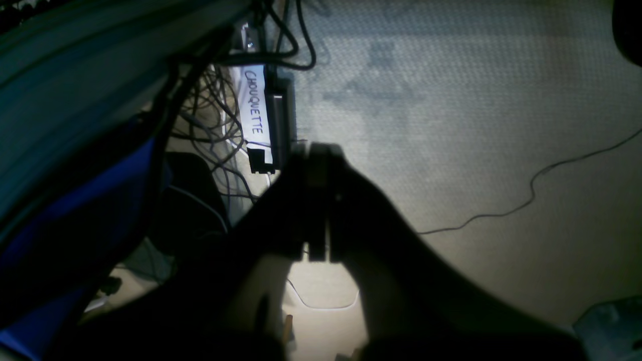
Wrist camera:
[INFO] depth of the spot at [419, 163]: 17 in
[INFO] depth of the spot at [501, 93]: 14 in
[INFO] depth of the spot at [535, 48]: 13 in
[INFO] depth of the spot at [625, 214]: 18 in
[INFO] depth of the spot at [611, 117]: 14 in
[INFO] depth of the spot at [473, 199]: 18 in
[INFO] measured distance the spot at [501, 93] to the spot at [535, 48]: 2 in
